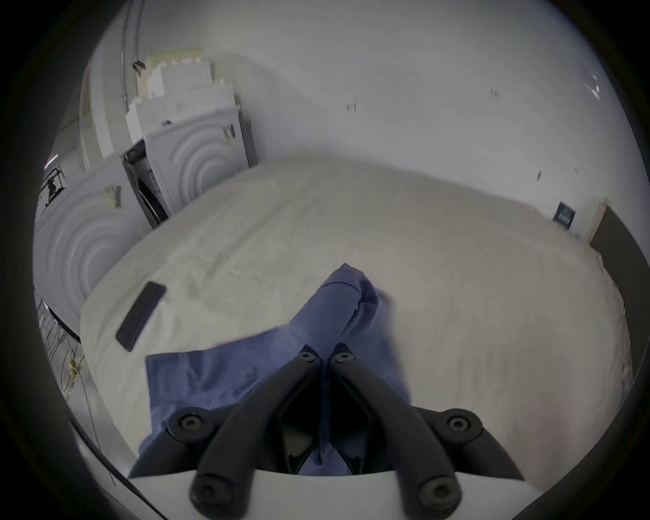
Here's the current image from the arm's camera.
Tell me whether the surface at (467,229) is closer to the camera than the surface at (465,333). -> no
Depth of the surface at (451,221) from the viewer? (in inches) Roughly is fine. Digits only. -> 17
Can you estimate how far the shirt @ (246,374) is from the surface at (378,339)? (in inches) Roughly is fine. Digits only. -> 7
